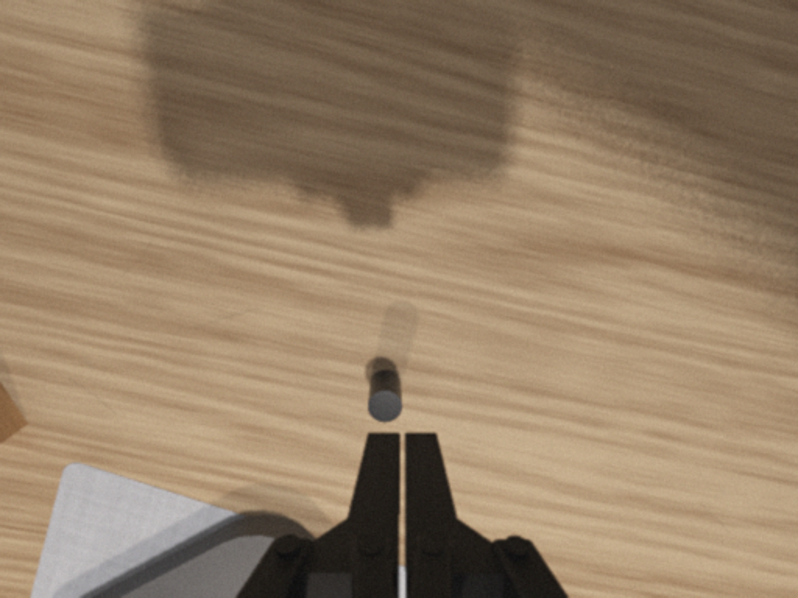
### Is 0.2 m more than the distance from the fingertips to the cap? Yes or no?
Yes.

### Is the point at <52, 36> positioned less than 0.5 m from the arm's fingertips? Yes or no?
Yes.

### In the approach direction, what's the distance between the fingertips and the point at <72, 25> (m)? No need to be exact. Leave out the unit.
0.13

